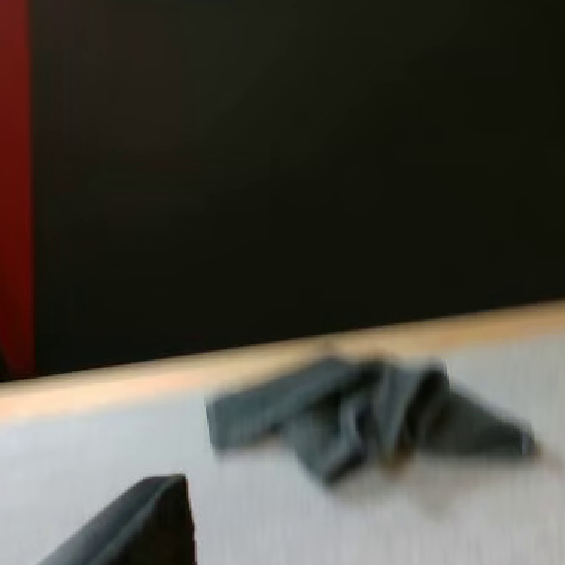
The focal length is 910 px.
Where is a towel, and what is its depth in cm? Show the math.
Location: (345, 415)
Edge pixels: (211, 437), (474, 401)
Span in the image = √((474 - 211)² + (437 - 401)²) = 265 px
Actual span ≈ 22.5 cm
Distance = focal length · actual span / span in the image = 910 · 22.5 / 265 = 77.3 cm
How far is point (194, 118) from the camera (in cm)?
126.0
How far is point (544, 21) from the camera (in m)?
1.21
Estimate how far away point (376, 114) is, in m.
1.26
